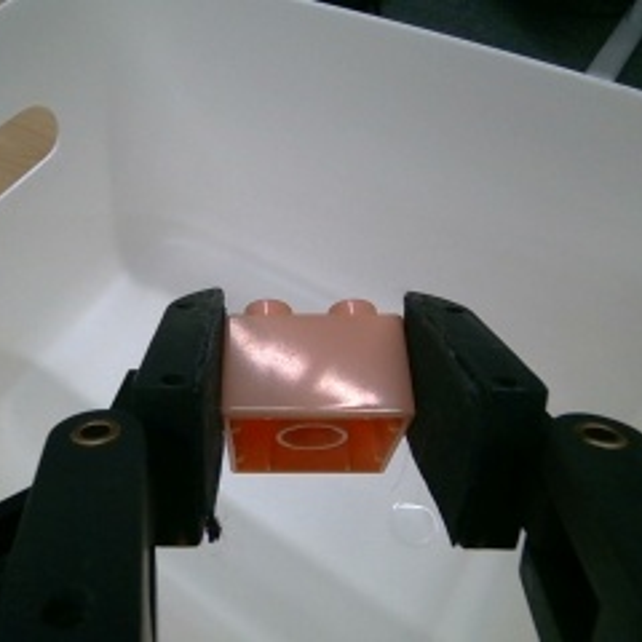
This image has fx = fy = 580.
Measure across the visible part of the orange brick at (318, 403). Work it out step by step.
Actual size: about 2.9 cm
Endpoints: (318, 316), (318, 472)
Size in the image = 472 - 316 = 156 px
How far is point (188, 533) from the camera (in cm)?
8.0
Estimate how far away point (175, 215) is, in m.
0.32
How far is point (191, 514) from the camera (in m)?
0.08
